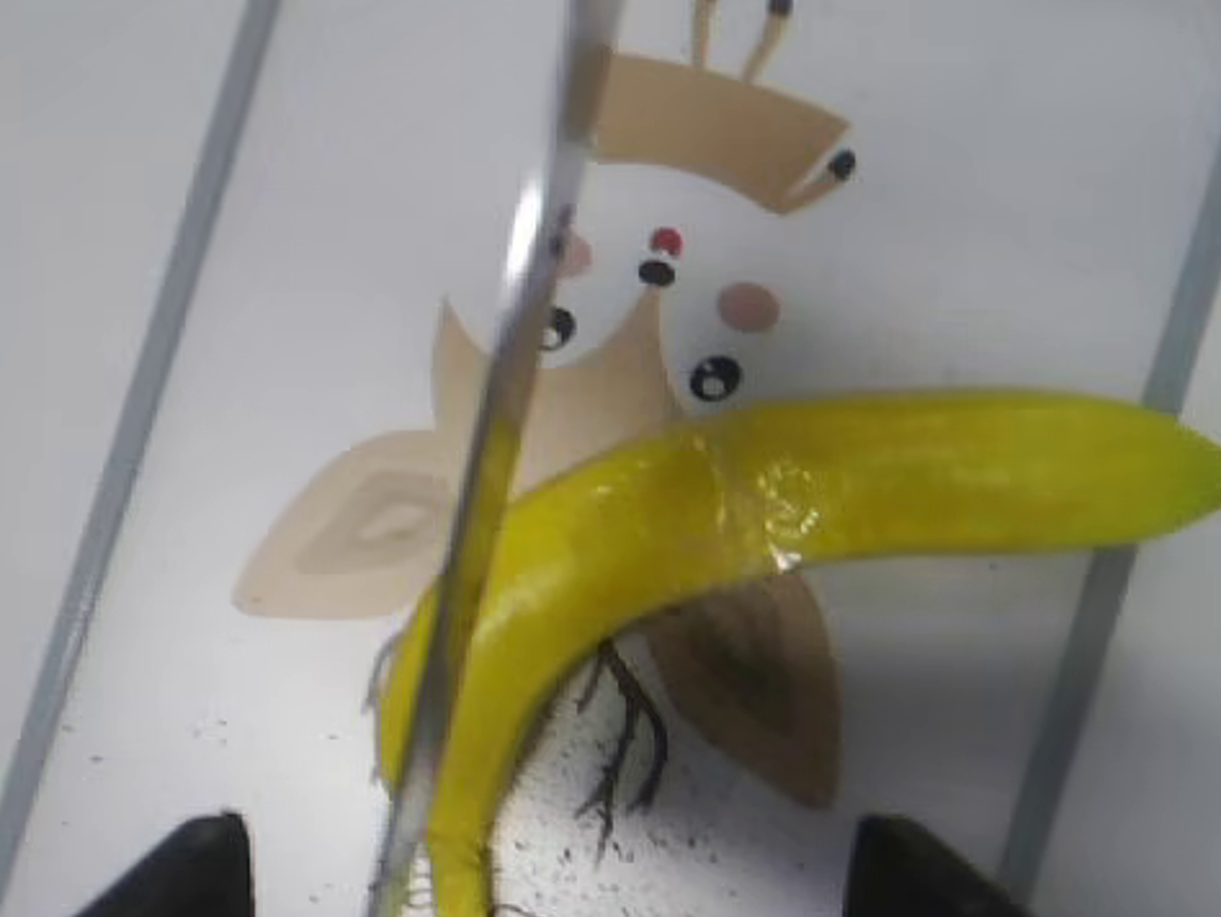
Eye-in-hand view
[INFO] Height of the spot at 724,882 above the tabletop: 0 millimetres
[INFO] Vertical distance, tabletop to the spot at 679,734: 0 millimetres
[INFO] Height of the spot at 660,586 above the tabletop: 33 millimetres
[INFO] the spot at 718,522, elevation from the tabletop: 35 millimetres
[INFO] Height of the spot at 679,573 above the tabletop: 33 millimetres
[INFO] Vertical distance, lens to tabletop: 284 millimetres
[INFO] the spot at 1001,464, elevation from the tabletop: 37 millimetres
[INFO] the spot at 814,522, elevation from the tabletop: 35 millimetres
